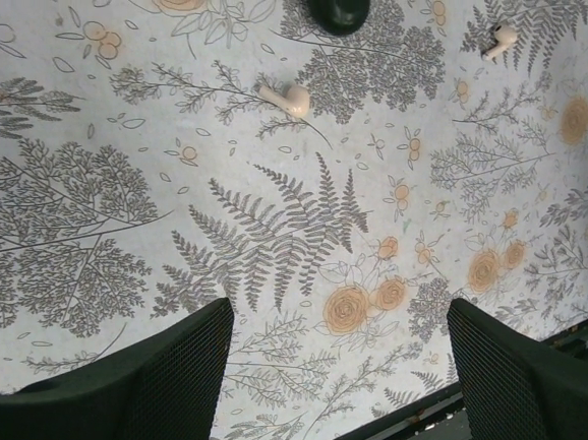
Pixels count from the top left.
- Sideways adjustment for the earbud at 504,33?
A) left by 121mm
B) right by 121mm
- B) right by 121mm
- How far ahead of the fingertips is the earbud at 504,33, measured along the gripper's pointing direction?
A) 518mm
B) 261mm
- B) 261mm
